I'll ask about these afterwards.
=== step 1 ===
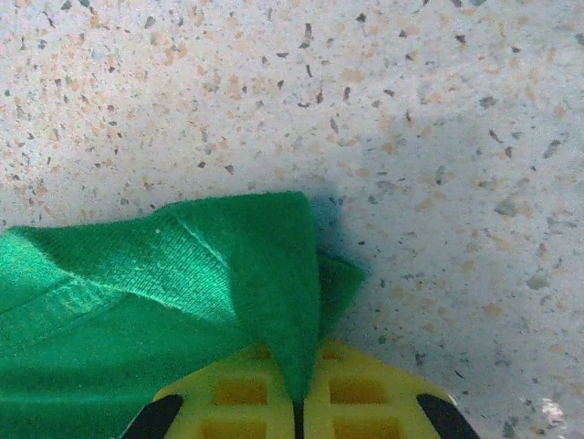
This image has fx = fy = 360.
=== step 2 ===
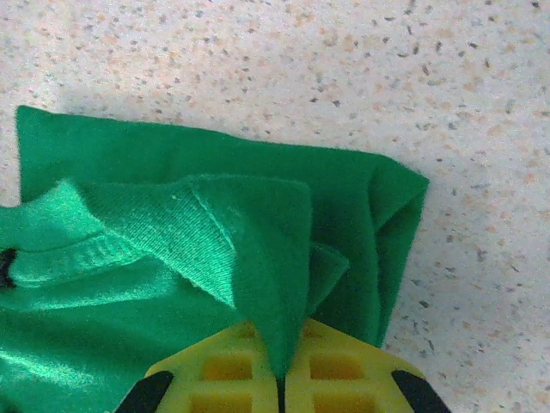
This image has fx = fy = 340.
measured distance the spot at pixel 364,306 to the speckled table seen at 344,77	77 mm
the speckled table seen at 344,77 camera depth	116 mm
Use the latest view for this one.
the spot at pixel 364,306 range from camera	108 mm
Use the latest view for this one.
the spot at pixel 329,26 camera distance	117 mm
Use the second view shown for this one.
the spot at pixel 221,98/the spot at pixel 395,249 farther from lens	the spot at pixel 221,98
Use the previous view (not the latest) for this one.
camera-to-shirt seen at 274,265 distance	91 mm
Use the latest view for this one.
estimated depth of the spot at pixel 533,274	96 mm
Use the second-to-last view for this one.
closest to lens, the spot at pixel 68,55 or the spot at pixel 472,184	the spot at pixel 472,184
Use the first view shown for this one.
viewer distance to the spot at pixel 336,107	83 mm
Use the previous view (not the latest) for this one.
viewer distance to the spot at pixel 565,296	75 mm
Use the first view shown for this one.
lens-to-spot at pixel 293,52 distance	84 mm
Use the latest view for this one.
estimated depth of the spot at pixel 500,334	100 mm
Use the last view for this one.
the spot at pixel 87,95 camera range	168 mm
